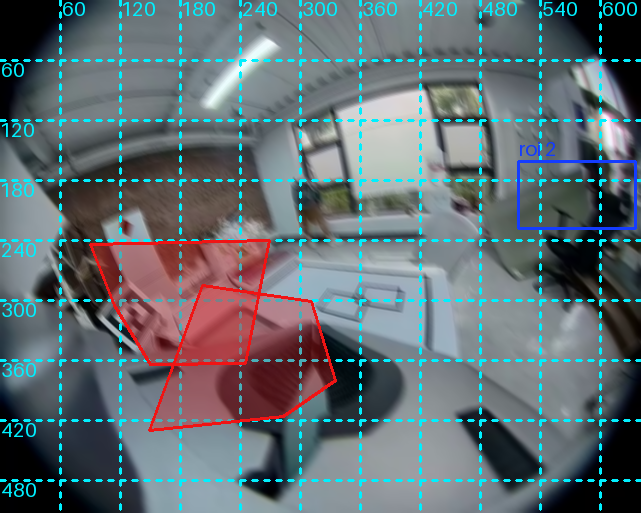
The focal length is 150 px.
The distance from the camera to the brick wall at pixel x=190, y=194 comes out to 2.16 m.
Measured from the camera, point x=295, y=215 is 3.44 m away.
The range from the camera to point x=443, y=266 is 0.47 m.
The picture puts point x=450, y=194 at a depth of 1.57 m.
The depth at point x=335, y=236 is 2.91 m.
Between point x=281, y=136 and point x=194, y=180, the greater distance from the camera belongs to point x=281, y=136.
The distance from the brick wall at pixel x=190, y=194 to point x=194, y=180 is 0.29 m.
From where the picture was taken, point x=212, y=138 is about 2.09 m away.
